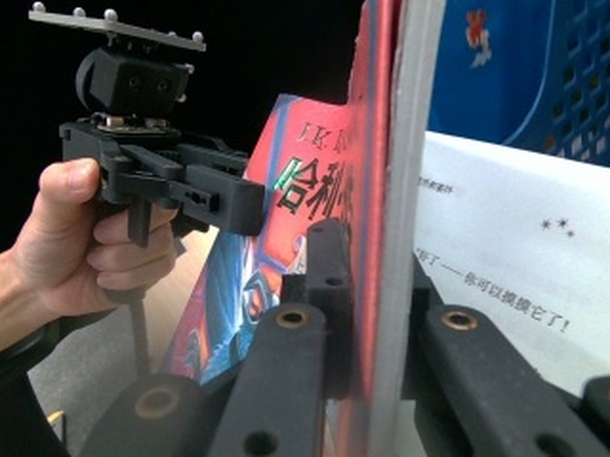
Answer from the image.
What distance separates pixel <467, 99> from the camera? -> 28.2 cm.
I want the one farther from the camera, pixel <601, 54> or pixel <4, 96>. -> Pixel <4, 96>.
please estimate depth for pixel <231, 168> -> 23.8 cm.
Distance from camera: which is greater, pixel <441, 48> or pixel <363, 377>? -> Pixel <441, 48>.
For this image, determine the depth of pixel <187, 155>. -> 24.4 cm.
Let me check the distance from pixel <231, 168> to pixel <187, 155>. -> 2.9 cm.
